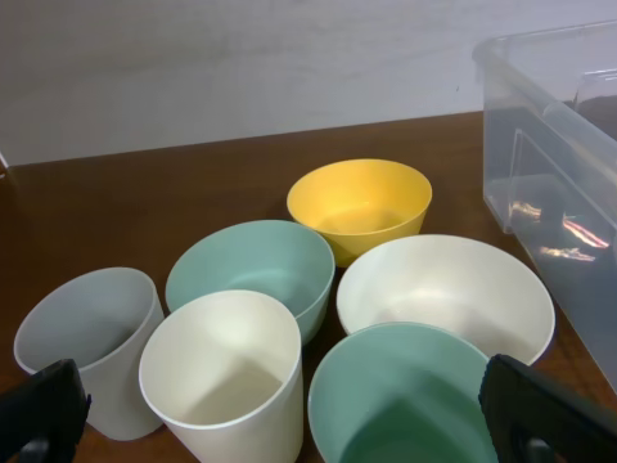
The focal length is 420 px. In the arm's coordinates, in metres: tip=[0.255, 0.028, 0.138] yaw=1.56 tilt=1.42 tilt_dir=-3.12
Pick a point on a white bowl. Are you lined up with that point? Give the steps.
White bowl: pixel (438, 281)
Where the gripper would land if lowered straight down: below the picture
Gap right in the picture: about 0.087 m
Gap up in the picture: about 0.165 m
Picture right, in the arm's axes = (cos(yaw), sin(yaw)) = (cos(1.56), sin(1.56)) = (0.011, 1.000)
Picture up, in the arm's axes = (-sin(yaw), cos(yaw)) = (-1.000, 0.011)
Move = gap right * picture right + gap up * picture up = 0.087 * (0.011, 1.000) + 0.165 * (-1.000, 0.011) = (-0.164, 0.089) m
Goal = tip + move = (0.255, 0.028) + (-0.164, 0.089) = (0.091, 0.117) m
Distance to move = sqrt((-0.164)^2 + 0.089^2) = 0.187 m
Lined up (within 0.02 m)? 0.187 >= 0.02, so no
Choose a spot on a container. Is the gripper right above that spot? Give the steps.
Container: pixel (590, 85)
Where the gripper would land if lowered straight down: below the picture
Gap right in the picture: about 0.250 m
Gap up in the picture: about 0.302 m
Picture right, in the arm's axes = (cos(yaw), sin(yaw)) = (cos(1.56), sin(1.56)) = (0.011, 1.000)
Picture up, in the arm's axes = (-sin(yaw), cos(yaw)) = (-1.000, 0.011)
Move = gap right * picture right + gap up * picture up = 0.250 * (0.011, 1.000) + 0.302 * (-1.000, 0.011) = (-0.299, 0.253) m
Goal = tip + move = (0.255, 0.028) + (-0.299, 0.253) = (-0.044, 0.281) m
Distance to move = sqrt((-0.299)^2 + 0.253^2) = 0.392 m
Lined up (within 0.02 m)? 0.392 >= 0.02, so no
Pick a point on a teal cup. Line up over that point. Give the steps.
Teal cup: pixel (265, 256)
Where the gripper would land if lowered straight down: below the picture
Gap right in the picture: about -0.039 m
Gap up in the picture: about 0.214 m
Picture right, in the arm's axes = (cos(yaw), sin(yaw)) = (cos(1.56), sin(1.56)) = (0.011, 1.000)
Picture up, in the arm's axes = (-sin(yaw), cos(yaw)) = (-1.000, 0.011)
Move = gap right * picture right + gap up * picture up = -0.039 * (0.011, 1.000) + 0.214 * (-1.000, 0.011) = (-0.214, -0.037) m
Goal = tip + move = (0.255, 0.028) + (-0.214, -0.037) = (0.041, -0.009) m
Distance to move = sqrt((-0.214)^2 + (-0.037)^2) = 0.217 m
Lined up before moving (within 0.02 m)? 0.217 >= 0.02, so no
